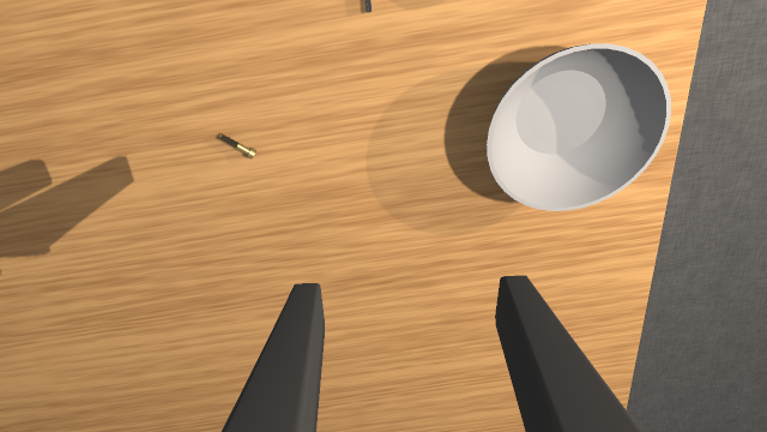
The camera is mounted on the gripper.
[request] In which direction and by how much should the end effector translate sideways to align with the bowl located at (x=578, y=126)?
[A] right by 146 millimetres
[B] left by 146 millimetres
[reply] [A]
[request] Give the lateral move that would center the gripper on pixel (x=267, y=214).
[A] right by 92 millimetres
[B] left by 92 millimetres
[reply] [B]
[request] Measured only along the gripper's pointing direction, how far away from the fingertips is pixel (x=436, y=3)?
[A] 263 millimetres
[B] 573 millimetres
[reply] [A]
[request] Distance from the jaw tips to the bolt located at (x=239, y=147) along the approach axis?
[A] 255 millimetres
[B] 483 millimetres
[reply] [A]
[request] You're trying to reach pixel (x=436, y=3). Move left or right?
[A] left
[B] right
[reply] [B]
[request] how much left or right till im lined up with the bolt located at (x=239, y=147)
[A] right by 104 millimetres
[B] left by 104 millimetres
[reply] [B]
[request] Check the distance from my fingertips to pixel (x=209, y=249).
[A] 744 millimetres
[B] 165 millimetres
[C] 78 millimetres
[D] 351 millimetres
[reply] [D]
